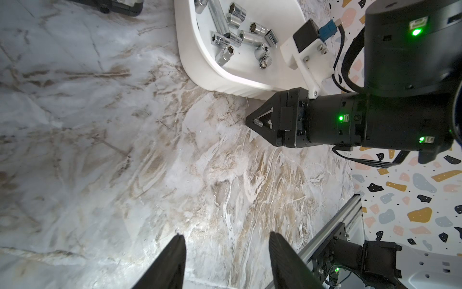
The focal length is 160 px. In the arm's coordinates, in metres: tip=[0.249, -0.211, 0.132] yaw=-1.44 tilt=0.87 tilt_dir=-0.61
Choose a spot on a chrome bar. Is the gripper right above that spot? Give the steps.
Chrome bar: at (217, 17)
Going straight down, the gripper lands at: (164, 208)
Gap right in the picture: about 0.058 m
Gap up in the picture: about 0.251 m
Picture right, in the arm's axes = (cos(yaw), sin(yaw)) = (cos(-1.44), sin(-1.44)) = (0.130, -0.991)
Picture up, in the arm's axes = (-sin(yaw), cos(yaw)) = (0.991, 0.130)
Move = gap right * picture right + gap up * picture up = 0.058 * (0.130, -0.991) + 0.251 * (0.991, 0.130) = (0.256, -0.025) m
Target = tip + move = (0.249, -0.211) + (0.256, -0.025) = (0.505, -0.236) m
Length of the move = sqrt(0.256^2 + (-0.025)^2) = 0.257 m
Lined up (within 0.02 m)? 0.257 >= 0.02, so no
